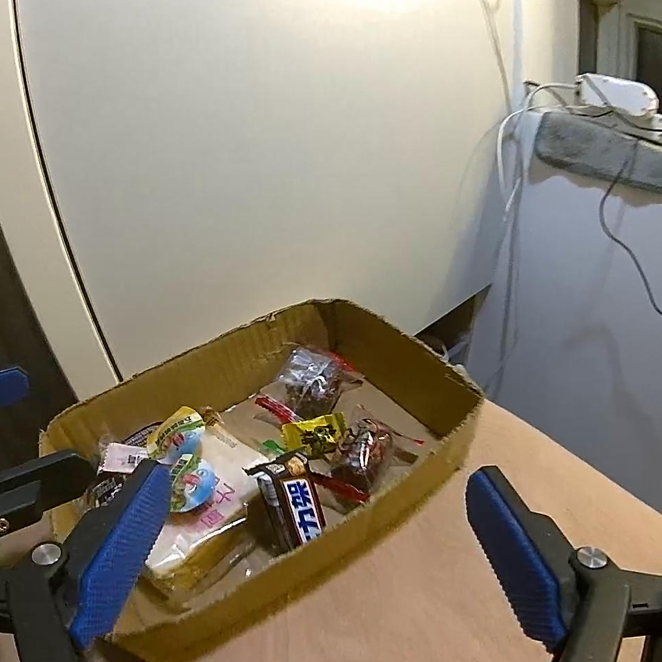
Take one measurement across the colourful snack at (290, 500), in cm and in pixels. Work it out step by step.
Actual size ≈ 2.9 cm
Opposite edges: (267, 510), (316, 490)
Apparent size = √((316 - 267)² + (510 - 490)²) = 53 px
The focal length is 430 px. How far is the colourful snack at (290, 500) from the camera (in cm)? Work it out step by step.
Distance = focal length × actual size / apparent size = 430 × 2.9 / 53 = 23.5 cm
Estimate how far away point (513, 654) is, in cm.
17.6
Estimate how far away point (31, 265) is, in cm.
23.8
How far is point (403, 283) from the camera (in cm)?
54.8
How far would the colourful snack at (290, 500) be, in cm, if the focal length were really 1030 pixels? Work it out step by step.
Distance = focal length × actual size / apparent size = 1030 × 2.9 / 53 = 56.4 cm
